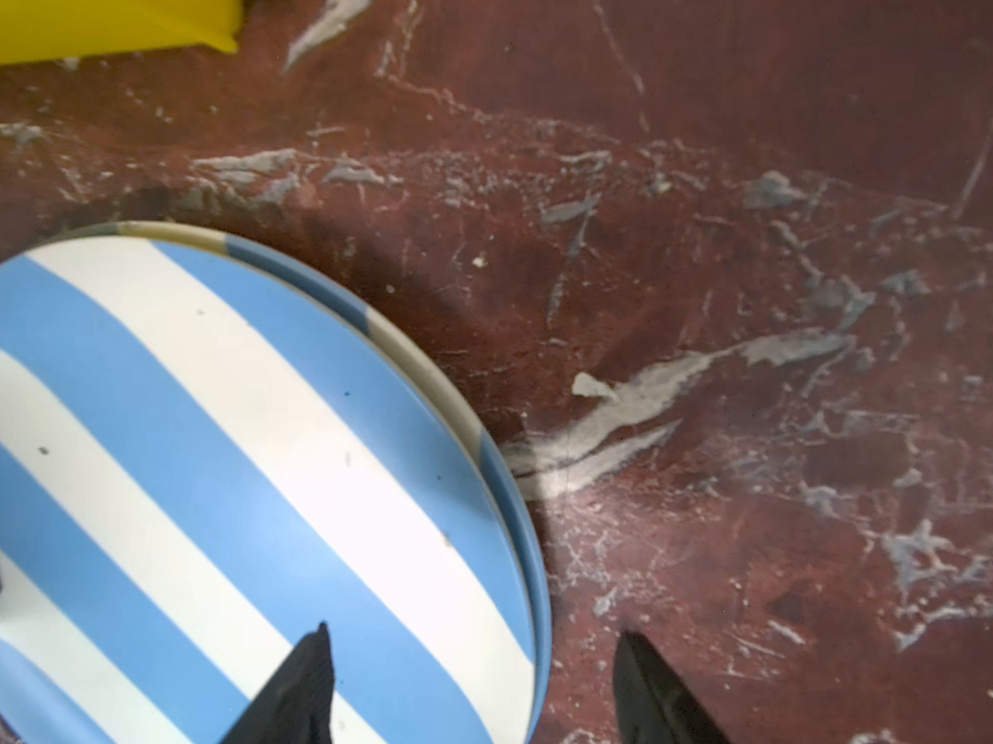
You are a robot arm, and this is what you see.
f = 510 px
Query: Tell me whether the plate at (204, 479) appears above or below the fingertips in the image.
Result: Above.
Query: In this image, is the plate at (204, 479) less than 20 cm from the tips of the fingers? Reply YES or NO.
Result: YES.
